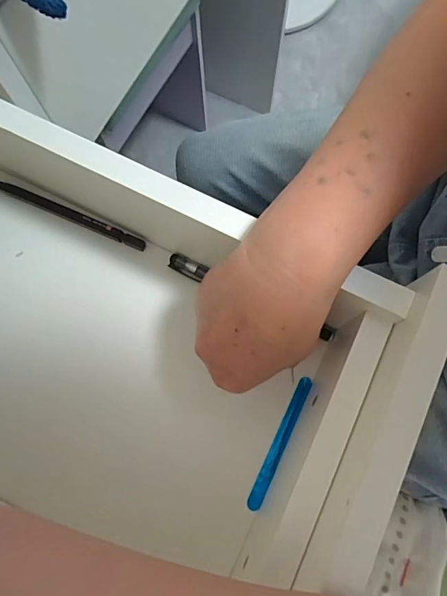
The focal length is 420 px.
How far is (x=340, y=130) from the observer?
228 millimetres

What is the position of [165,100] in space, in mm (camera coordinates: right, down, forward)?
(-141, -480, 1009)

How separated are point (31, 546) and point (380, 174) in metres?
0.225

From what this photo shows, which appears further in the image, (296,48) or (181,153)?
(296,48)

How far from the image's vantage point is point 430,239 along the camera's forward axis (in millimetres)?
338

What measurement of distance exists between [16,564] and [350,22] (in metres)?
1.450

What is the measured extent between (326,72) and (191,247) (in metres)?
1.081

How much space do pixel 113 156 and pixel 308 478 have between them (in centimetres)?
22.5

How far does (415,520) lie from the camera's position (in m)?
0.360

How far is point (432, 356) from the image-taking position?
0.215 m

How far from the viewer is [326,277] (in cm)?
20.3

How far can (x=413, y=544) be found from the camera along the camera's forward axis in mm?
349

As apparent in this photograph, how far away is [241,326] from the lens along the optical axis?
0.746 ft

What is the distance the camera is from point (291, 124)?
459mm

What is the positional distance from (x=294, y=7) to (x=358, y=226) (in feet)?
3.896

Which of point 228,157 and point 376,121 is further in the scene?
point 228,157

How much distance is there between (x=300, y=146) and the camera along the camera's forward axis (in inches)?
17.53

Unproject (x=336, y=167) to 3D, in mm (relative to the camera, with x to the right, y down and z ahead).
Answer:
(58, -67, 212)

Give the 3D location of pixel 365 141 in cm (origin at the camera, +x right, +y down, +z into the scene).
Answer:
(7.5, -8.3, 21.6)

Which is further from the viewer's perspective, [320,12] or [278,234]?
[320,12]

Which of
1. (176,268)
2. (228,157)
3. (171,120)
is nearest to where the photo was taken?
(176,268)

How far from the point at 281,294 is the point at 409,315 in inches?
3.40

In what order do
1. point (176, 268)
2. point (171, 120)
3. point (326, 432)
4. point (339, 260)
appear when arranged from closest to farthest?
point (339, 260), point (326, 432), point (176, 268), point (171, 120)
